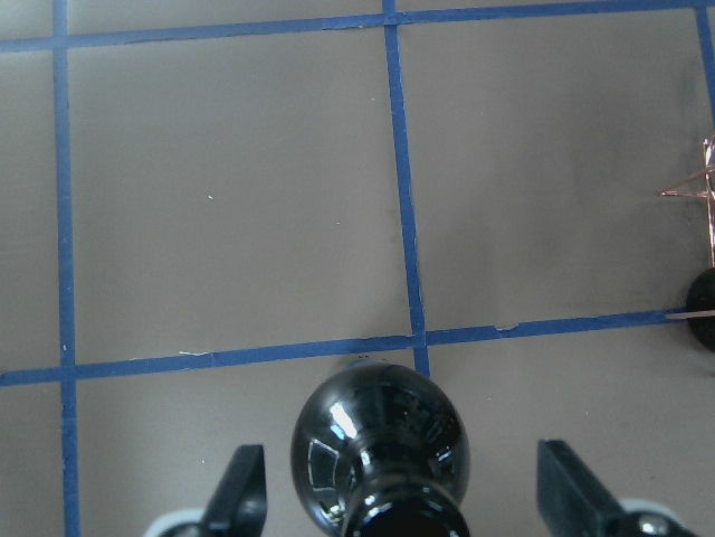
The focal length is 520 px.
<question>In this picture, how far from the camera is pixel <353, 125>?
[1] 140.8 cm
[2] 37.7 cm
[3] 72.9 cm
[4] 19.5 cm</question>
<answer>2</answer>
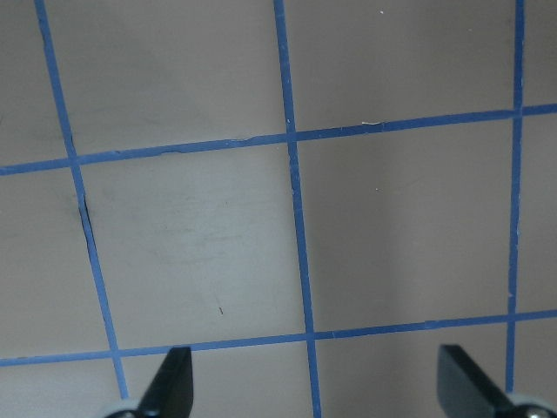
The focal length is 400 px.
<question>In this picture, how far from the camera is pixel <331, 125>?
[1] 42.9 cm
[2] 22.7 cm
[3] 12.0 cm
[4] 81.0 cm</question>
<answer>1</answer>
